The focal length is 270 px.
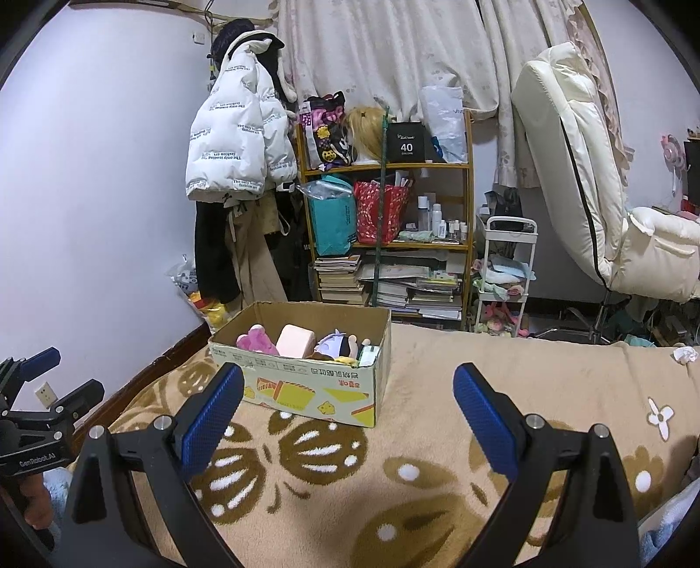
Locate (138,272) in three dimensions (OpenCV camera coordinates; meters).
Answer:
(-0.923, -0.076, 0.916)

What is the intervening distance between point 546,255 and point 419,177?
76.0cm

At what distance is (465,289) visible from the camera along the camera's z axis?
1.08 metres

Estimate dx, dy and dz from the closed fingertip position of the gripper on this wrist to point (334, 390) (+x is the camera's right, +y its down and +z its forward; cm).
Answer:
(-1.8, 8.4, 17.9)

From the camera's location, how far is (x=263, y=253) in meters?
1.13

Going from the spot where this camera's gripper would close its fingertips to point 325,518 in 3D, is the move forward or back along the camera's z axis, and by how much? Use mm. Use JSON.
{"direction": "forward", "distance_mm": 86}

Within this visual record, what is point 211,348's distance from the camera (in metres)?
0.34

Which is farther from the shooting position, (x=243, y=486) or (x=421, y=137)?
(x=421, y=137)

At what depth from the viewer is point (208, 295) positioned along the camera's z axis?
1.07 meters

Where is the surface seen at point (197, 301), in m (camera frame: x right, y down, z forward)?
(-0.686, 0.052, 1.083)

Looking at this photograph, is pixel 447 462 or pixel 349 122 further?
pixel 349 122

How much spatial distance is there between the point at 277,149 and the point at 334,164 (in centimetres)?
24.9

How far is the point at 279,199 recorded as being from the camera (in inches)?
46.19

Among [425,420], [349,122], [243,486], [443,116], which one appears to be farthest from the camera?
[349,122]

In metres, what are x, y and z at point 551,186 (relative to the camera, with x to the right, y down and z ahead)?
(0.732, -0.375, 0.718)

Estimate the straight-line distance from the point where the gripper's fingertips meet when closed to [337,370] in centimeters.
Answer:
17.2

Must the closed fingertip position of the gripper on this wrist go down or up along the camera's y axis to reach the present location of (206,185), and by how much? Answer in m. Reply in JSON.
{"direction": "up", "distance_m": 0.361}

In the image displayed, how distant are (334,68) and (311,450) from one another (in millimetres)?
1408

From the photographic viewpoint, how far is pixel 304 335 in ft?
1.40

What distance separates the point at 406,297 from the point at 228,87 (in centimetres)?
113.3

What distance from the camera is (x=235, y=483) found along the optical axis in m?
0.25

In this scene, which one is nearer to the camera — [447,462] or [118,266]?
[447,462]

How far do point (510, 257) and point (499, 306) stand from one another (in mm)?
275

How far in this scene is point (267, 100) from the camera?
2.723 feet

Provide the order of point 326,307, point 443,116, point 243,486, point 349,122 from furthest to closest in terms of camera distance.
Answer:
point 349,122 → point 443,116 → point 326,307 → point 243,486

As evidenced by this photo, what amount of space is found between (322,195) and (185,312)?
34.87 inches

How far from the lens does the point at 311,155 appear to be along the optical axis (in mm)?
998
